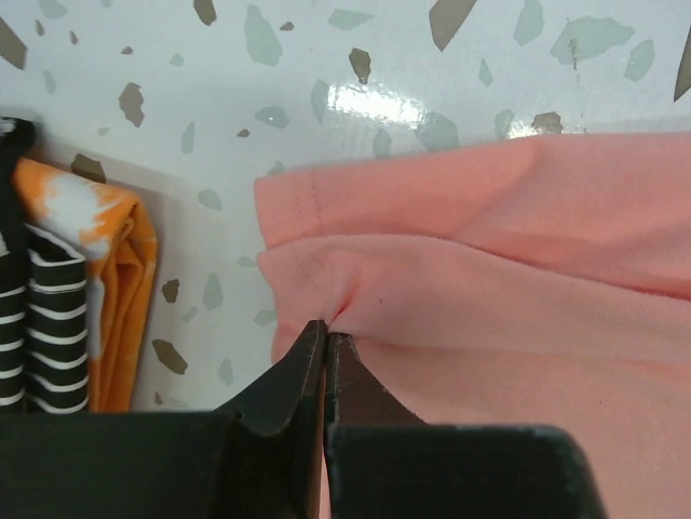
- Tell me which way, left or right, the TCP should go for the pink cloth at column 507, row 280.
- Right, I think.
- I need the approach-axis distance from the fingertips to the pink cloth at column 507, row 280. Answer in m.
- 0.008m or so.
